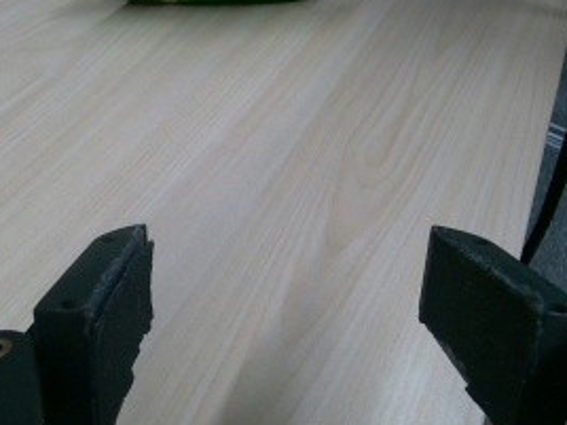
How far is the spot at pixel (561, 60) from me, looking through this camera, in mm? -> The spot at pixel (561, 60) sits 284 millimetres from the camera.
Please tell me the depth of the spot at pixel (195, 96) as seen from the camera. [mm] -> The spot at pixel (195, 96) lies at roughly 219 millimetres from the camera.
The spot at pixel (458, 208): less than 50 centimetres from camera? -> yes
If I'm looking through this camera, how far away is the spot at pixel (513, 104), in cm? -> The spot at pixel (513, 104) lies at roughly 25.1 centimetres from the camera.
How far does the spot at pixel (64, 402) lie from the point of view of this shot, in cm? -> Relative to the camera, the spot at pixel (64, 402) sits at a depth of 6.6 centimetres.
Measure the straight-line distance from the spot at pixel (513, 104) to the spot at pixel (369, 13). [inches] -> The Euclidean distance from the spot at pixel (513, 104) to the spot at pixel (369, 13) measures 3.9 inches.
